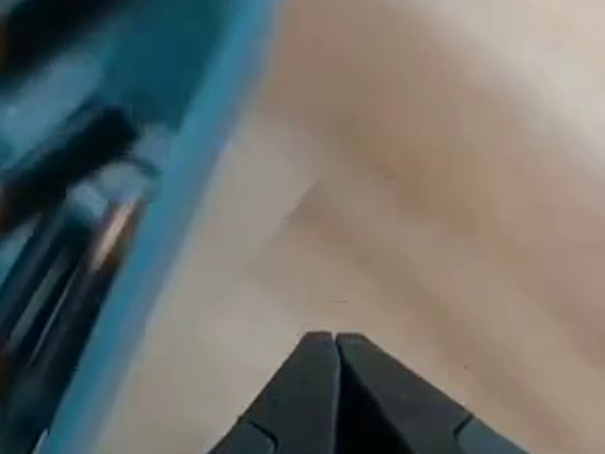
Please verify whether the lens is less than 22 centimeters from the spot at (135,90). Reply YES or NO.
YES

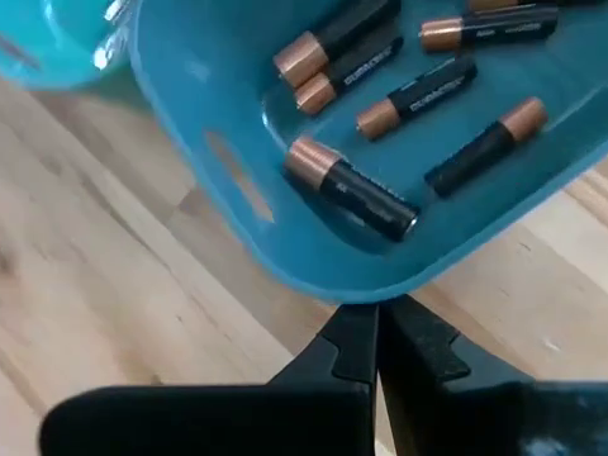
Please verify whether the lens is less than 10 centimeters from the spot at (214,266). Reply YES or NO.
NO

